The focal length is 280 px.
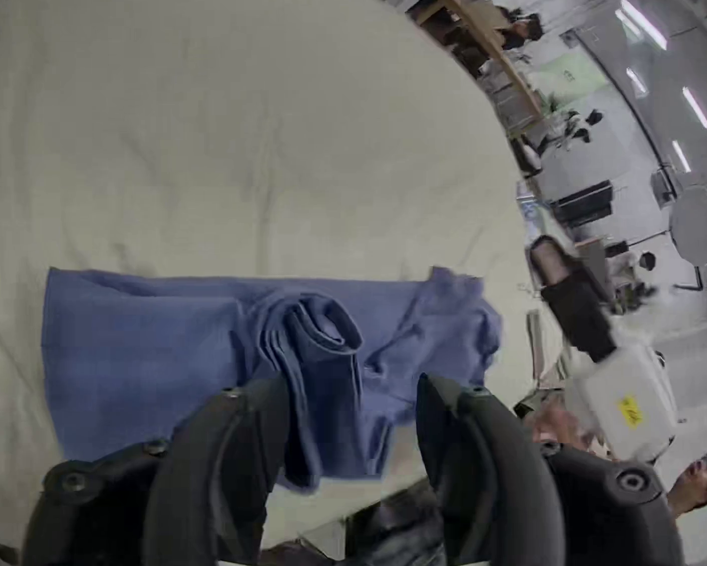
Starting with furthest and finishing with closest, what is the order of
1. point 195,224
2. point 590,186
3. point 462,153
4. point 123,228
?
point 590,186, point 462,153, point 195,224, point 123,228

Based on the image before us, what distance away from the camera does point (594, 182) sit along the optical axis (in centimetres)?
340.3

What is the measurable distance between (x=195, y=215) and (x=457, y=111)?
2.262 ft

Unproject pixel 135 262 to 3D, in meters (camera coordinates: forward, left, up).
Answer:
(0.141, 0.133, 0.009)

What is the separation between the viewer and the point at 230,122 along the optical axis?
197mm

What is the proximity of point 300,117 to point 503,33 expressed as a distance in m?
2.539

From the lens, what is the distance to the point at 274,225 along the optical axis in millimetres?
212

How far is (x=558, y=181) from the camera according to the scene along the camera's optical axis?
3789 mm

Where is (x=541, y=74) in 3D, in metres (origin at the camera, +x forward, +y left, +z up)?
(3.324, -3.336, 3.498)

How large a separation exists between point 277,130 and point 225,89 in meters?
0.064

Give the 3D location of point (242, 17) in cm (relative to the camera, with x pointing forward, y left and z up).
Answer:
(22.0, 13.3, 31.1)

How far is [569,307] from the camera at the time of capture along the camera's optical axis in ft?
0.708

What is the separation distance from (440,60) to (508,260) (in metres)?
0.679

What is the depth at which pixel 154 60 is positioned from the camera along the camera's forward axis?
15.1 centimetres

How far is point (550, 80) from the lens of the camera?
126.49 inches

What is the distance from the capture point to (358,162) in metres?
0.294

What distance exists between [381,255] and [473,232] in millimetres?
253

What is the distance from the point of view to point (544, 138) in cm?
311.3

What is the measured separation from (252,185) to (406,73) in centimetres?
47.7

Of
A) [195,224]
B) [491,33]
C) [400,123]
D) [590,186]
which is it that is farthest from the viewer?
[590,186]

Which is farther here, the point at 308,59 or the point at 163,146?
the point at 308,59

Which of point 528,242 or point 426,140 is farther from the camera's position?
point 528,242

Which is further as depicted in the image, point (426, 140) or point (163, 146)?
point (426, 140)
